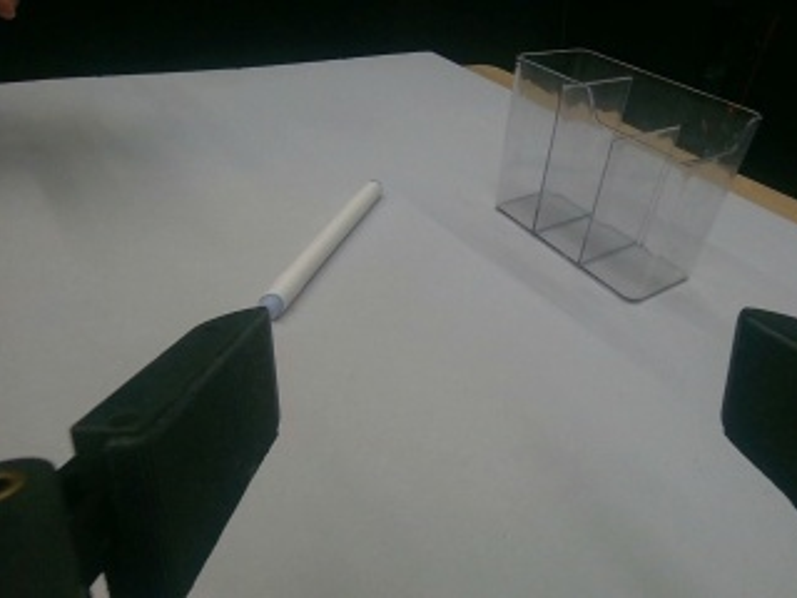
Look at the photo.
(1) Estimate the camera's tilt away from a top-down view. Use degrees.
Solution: 52
